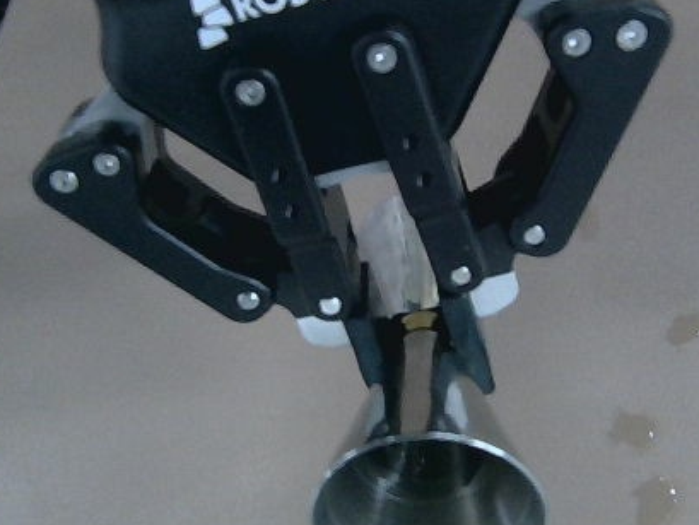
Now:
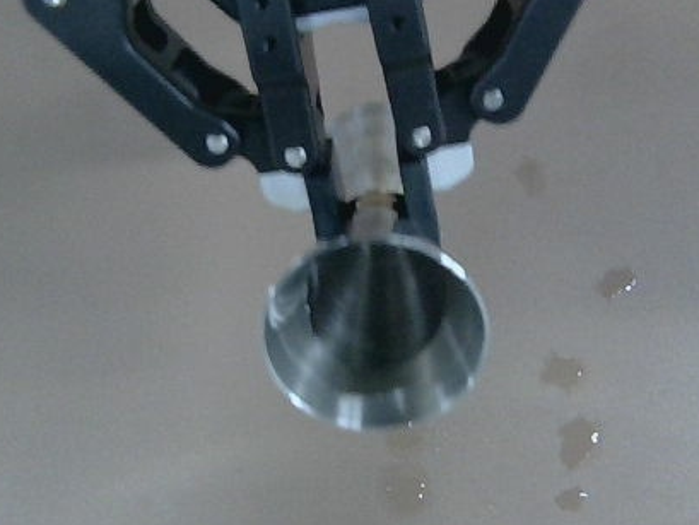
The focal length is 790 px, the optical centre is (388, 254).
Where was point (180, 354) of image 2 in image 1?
[229, 430]
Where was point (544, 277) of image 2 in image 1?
[606, 328]
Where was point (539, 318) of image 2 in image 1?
[603, 372]
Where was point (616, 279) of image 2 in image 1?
[685, 326]
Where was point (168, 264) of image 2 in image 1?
[210, 338]
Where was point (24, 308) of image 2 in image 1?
[72, 391]
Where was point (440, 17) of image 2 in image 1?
hidden
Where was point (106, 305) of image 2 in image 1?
[152, 383]
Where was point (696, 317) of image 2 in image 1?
out of view
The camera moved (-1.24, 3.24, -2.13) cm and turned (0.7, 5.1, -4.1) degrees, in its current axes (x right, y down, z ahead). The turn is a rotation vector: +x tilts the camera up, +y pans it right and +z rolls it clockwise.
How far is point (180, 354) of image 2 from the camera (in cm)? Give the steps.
Same point in image 1: (229, 430)
Lens distortion: small
Without the rotation = (229, 430) rotated by (-0.7, -5.1, 4.1) degrees = (141, 430)
Shift in y = 430 − 354 = 76 px
Pixels from centre = 430 − 254 = 176 px
Depth = (focal length × move down − pixels from centre × move ahead) / shift = (790 × 3.24 − 176 × (-2.13)) / 76 = (2559.6 − (-374.88)) / 76 = 2934.48 / 76 = 38.6 cm
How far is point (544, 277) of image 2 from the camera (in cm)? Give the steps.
Same point in image 1: (606, 328)
Lens distortion: small
Without the rotation = (606, 328) rotated by (-0.7, -5.1, 4.1) degrees = (526, 349)
Shift in y = 349 − 277 = 72 px
Pixels from centre = 349 − 254 = 95 px
Depth = (focal length × move down − pixels from centre × move ahead) / shift = (790 × 3.24 − 95 × (-2.13)) / 72 = (2559.6 − (-202.35)) / 72 = 2761.95 / 72 = 38.4 cm
